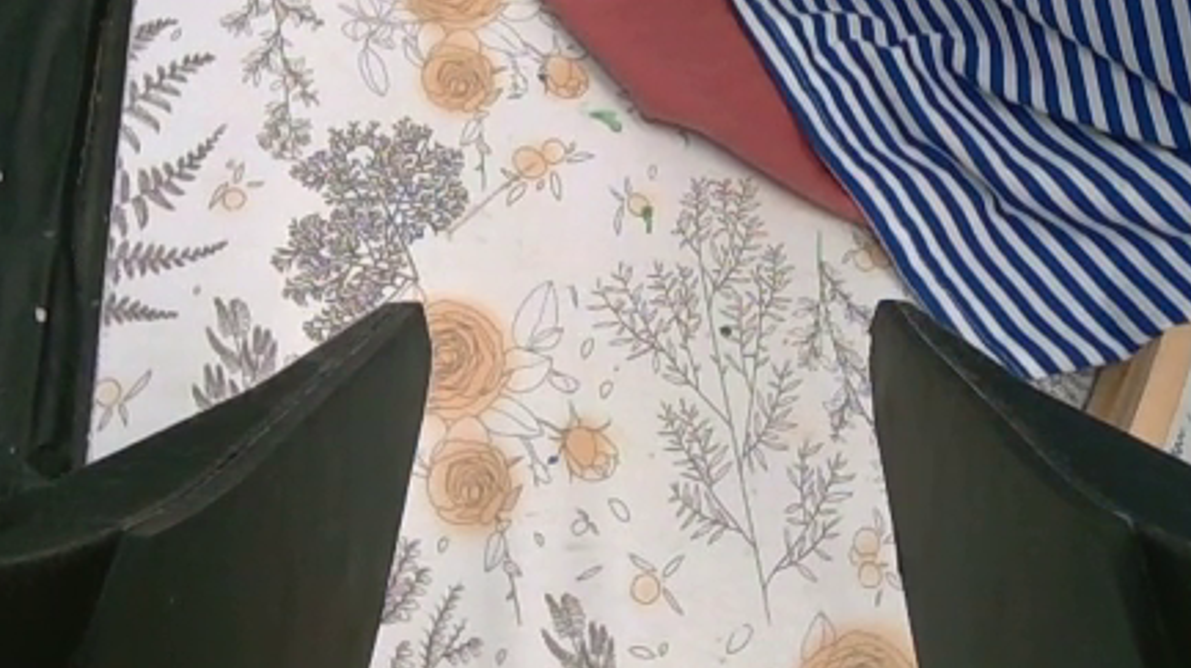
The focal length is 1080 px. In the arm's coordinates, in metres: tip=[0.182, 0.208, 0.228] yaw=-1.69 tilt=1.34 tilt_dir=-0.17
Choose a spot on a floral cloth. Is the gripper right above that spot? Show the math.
Floral cloth: pixel (650, 454)
Spot straight below the gripper: (503, 548)
Error right in the picture ~ 0.046 m
Error up in the picture ~ 0.032 m
Picture right, in the arm's axes = (cos(yaw), sin(yaw)) = (cos(-1.69), sin(-1.69)) = (-0.119, -0.993)
Picture up, in the arm's axes = (-sin(yaw), cos(yaw)) = (0.993, -0.119)
Move = error right * picture right + error up * picture up = 0.046 * (-0.119, -0.993) + 0.032 * (0.993, -0.119) = (0.026, -0.049) m
Target = tip + move = (0.182, 0.208) + (0.026, -0.049) = (0.208, 0.159) m
Distance to move = sqrt(0.026**2 + (-0.049)**2) = 0.055 m
Lined up (within 0.02 m)? 0.055 >= 0.02, so no
